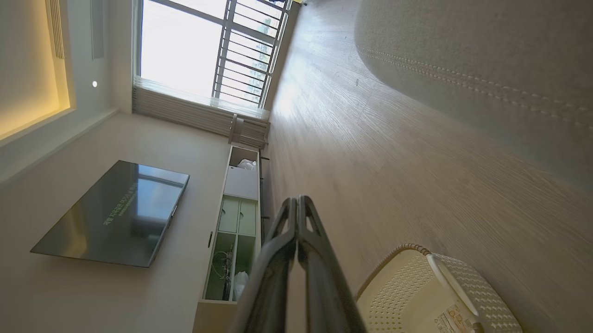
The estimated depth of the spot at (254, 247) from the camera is 63.3 inches.
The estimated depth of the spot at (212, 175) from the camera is 100.0 inches.
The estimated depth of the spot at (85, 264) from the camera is 55.1 inches.
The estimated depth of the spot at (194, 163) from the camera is 103.7 inches.
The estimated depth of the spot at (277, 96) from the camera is 124.9 inches.
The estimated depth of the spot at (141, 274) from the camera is 57.6 inches.
